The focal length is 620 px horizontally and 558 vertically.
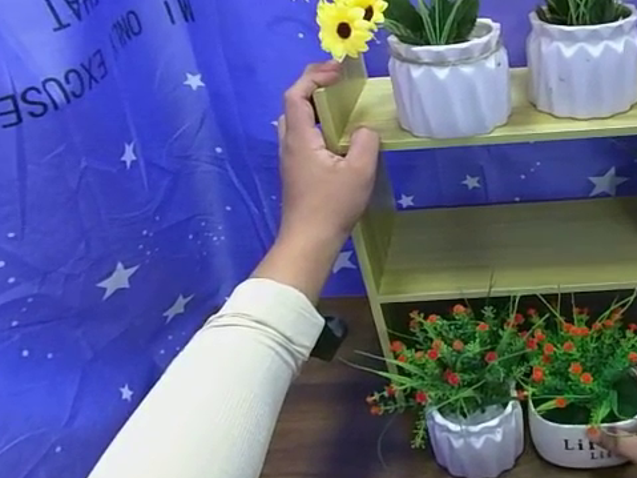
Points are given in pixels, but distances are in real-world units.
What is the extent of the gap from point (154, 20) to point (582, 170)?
46.5cm

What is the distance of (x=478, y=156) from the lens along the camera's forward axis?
642 millimetres

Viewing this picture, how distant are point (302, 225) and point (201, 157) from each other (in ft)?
1.138

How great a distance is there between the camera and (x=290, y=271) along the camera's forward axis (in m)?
0.434

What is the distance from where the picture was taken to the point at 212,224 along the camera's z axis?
81.7cm

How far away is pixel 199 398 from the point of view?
1.186 ft

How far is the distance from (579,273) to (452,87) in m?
0.237

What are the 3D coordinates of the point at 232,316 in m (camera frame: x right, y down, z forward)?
(-0.048, 0.050, 0.407)

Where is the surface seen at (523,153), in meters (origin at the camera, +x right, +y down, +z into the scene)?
(0.212, -0.099, 0.626)

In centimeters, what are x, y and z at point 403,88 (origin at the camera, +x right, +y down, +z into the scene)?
(5.9, -12.0, 44.1)

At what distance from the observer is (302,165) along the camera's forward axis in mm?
453

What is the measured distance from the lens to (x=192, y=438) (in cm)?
34.9

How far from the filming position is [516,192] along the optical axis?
664 mm

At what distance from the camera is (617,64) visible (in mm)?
403

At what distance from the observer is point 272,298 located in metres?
0.405

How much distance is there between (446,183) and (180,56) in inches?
12.32
